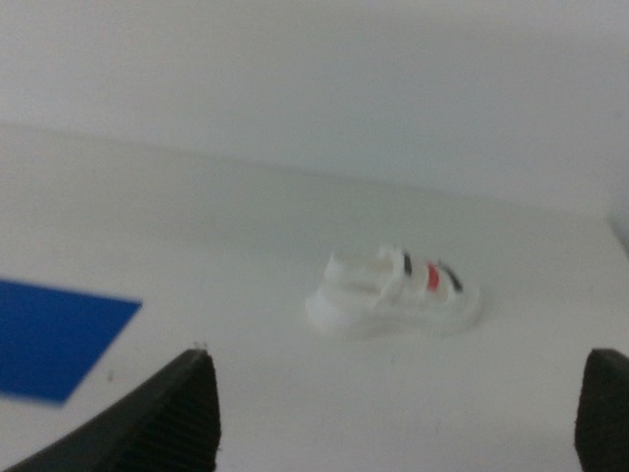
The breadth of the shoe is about 2.4 inches.
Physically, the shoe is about 5.1 inches in length.
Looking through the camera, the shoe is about 16.5 inches away.
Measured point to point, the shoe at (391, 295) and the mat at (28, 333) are 9.2 inches apart.
